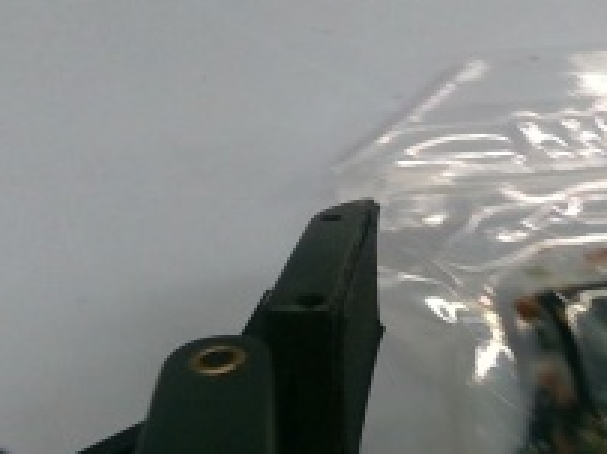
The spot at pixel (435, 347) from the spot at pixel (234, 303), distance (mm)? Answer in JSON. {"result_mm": 45}
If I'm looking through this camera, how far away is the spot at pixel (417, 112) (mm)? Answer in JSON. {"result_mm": 181}
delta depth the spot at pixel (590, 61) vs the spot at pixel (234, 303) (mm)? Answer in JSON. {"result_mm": 44}
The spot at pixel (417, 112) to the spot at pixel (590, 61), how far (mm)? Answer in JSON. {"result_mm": 64}
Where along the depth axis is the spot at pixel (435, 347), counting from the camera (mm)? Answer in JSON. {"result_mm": 140}
